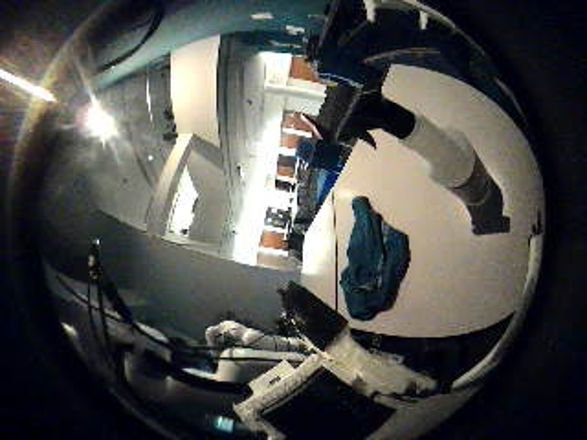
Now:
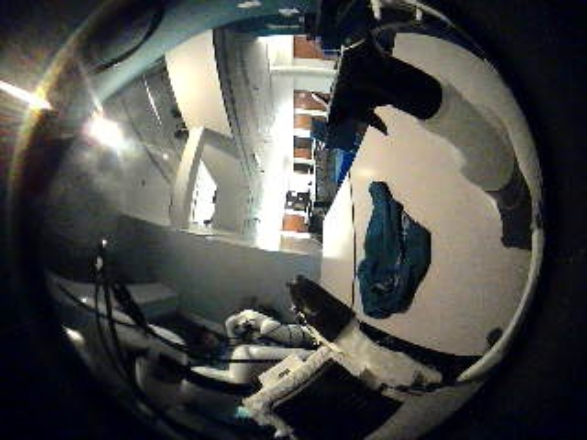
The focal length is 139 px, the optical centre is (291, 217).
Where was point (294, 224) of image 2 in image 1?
[272, 240]
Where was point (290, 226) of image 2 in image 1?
[268, 242]
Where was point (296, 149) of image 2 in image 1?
[279, 167]
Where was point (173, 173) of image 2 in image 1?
[156, 176]
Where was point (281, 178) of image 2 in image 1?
[263, 194]
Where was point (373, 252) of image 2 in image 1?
[356, 258]
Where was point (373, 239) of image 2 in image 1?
[355, 247]
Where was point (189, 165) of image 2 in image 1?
[173, 171]
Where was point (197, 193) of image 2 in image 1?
[177, 200]
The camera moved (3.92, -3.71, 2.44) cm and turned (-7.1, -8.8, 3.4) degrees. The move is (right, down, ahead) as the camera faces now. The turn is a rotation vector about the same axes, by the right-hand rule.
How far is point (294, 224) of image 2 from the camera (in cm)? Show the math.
In image 1: (272, 240)
Lens distortion: small
Corrected for the turn = (272, 240) rotated by (7.1, 8.8, -3.4) degrees = (294, 223)
Disparity in y = 223 - 224 = -1 px, too small to triangulate
Depth by eye ≈ 576.3 cm
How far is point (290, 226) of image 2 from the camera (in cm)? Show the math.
In image 1: (268, 242)
Lens distortion: small
Corrected for the turn = (268, 242) rotated by (7.1, 8.8, -3.4) degrees = (291, 225)
Disparity in x = 291 - 290 = 1 px, too small to triangulate
Depth by eye ≈ 574.8 cm
